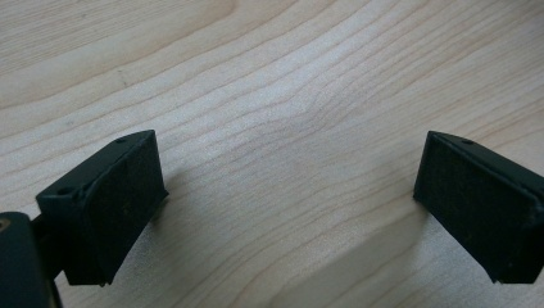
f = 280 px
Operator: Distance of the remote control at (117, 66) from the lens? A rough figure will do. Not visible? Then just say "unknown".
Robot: unknown
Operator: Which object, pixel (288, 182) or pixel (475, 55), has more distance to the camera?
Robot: Pixel (475, 55).
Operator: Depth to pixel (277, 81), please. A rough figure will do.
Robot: Roughly 0.13 m.
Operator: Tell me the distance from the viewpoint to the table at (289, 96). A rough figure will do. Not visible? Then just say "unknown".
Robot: Roughly 0.13 m.
